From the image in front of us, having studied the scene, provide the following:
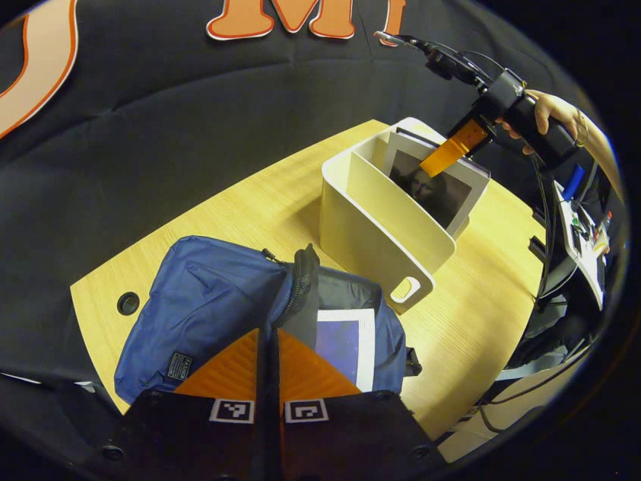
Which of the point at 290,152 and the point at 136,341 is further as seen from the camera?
the point at 290,152

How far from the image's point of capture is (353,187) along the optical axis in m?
0.43

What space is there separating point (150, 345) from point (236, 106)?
18.30 inches

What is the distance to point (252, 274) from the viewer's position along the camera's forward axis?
337 mm

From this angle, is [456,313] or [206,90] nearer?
[206,90]

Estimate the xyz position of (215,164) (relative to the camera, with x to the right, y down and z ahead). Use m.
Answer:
(-0.208, -0.178, 0.441)

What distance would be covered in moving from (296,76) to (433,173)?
34.4 centimetres

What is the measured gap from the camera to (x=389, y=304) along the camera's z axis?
413 mm

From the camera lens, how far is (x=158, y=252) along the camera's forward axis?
414 mm

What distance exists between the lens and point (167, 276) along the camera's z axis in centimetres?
30.5

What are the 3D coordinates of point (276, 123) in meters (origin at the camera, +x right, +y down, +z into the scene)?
(-0.084, -0.294, 0.477)

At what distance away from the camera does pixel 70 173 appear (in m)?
0.20

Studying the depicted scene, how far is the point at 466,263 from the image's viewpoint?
0.48 m

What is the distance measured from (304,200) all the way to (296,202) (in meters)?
0.02

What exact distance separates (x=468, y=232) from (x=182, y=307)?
629mm

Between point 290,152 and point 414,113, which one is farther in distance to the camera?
point 414,113

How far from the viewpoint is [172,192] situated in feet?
1.32

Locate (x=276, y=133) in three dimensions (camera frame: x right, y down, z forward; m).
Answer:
(-0.090, -0.279, 0.504)

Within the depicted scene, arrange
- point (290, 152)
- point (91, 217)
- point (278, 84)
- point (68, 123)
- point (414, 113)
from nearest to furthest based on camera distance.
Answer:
1. point (68, 123)
2. point (91, 217)
3. point (278, 84)
4. point (290, 152)
5. point (414, 113)

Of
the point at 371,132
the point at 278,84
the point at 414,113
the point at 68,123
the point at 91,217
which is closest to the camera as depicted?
the point at 68,123

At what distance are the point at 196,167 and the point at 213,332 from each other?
34.3cm

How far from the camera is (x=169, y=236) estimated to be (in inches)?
17.31

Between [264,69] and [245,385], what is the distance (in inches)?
19.00
